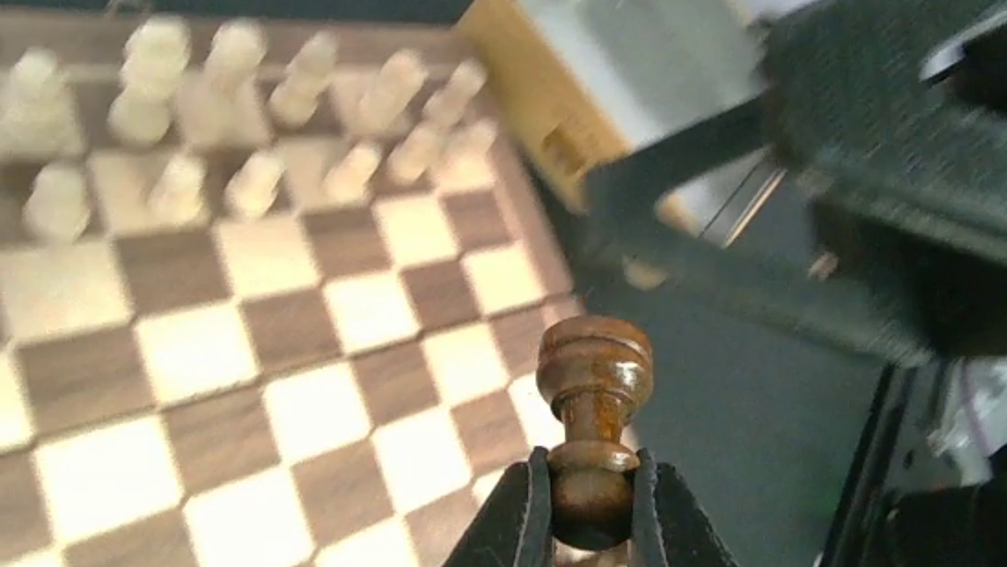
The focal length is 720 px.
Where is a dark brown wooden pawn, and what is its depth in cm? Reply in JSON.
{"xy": [595, 382], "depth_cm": 9.2}
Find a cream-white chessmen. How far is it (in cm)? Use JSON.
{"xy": [237, 52], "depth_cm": 23.1}
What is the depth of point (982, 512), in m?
0.379
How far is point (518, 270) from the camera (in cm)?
32.1
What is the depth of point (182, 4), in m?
0.299
